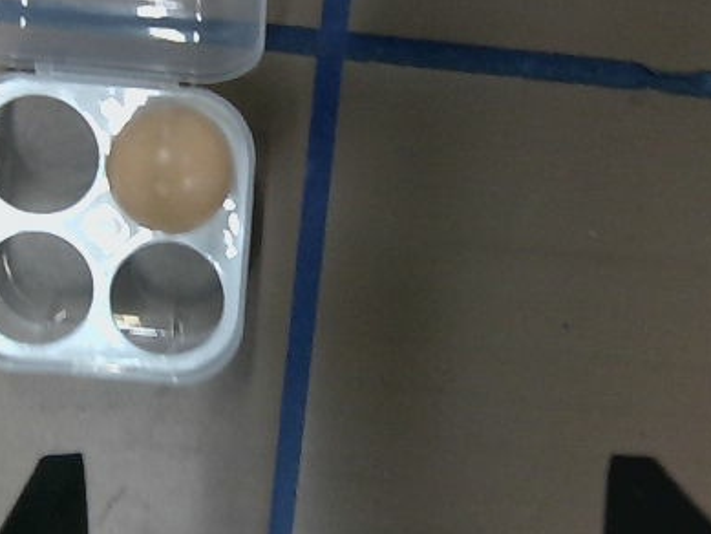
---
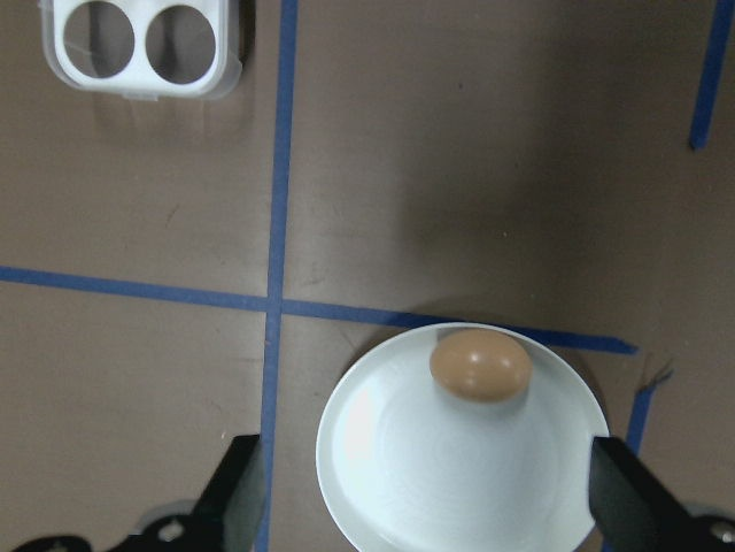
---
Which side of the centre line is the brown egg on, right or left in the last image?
Right
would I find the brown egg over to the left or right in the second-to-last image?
Left
